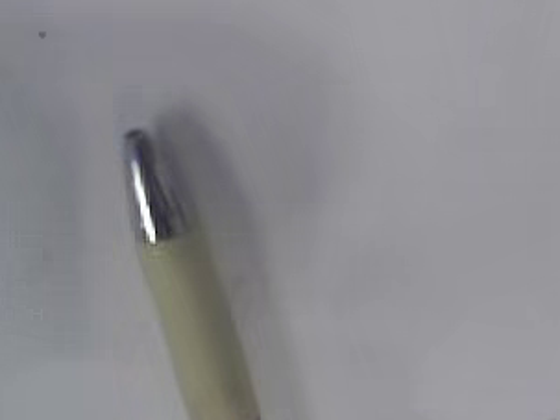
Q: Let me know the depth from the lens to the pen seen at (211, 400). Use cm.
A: Roughly 14.9cm
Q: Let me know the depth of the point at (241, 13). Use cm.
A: Roughly 13.7cm
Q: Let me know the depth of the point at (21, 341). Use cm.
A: Roughly 15.0cm
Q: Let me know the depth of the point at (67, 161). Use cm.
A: Roughly 14.0cm
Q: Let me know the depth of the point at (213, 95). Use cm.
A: Roughly 14.0cm
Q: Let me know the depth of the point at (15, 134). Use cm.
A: Roughly 13.7cm
